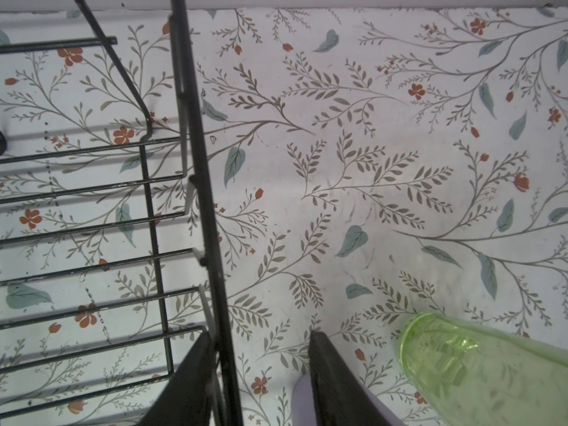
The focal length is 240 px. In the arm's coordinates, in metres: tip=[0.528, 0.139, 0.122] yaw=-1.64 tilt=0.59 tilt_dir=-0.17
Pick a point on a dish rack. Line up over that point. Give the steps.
Dish rack: pixel (214, 342)
Going straight down, the gripper lands at: (252, 291)
Gap right in the picture ≈ -0.016 m
Gap up in the picture ≈ 0.006 m (measured parallel to the ground, though from here the point appears below the landing spot)
Picture right, in the arm's axes = (cos(yaw), sin(yaw)) = (cos(-1.64), sin(-1.64)) = (-0.069, -0.998)
Picture up, in the arm's axes = (-sin(yaw), cos(yaw)) = (0.998, -0.069)
Move = gap right × picture right + gap up × picture up = -0.016 × (-0.069, -0.998) + 0.006 × (0.998, -0.069) = (0.007, 0.016) m
New position = tip + move = (0.528, 0.139) + (0.007, 0.016) = (0.535, 0.155) m
Distance to move = √(0.007² + 0.016²) = 0.017 m
Lined up before the move (within 0.02 m)? 0.017 < 0.02, so yes
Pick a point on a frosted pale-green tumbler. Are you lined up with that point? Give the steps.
Frosted pale-green tumbler: pixel (491, 377)
Going straight down, the gripper lands at: (252, 291)
Gap right in the picture ≈ 0.124 m
Gap up in the picture ≈ -0.029 m
Picture right, in the arm's axes = (cos(yaw), sin(yaw)) = (cos(-1.64), sin(-1.64)) = (-0.069, -0.998)
Picture up, in the arm's axes = (-sin(yaw), cos(yaw)) = (0.998, -0.069)
Move = gap right × picture right + gap up × picture up = 0.124 × (-0.069, -0.998) + (-0.029) × (0.998, -0.069) = (-0.037, -0.122) m
New position = tip + move = (0.528, 0.139) + (-0.037, -0.122) = (0.491, 0.017) m
Distance to move = √((-0.037)² + (-0.122)²) = 0.127 m
Lined up (within 0.02 m)? 0.127 ≥ 0.02, so no
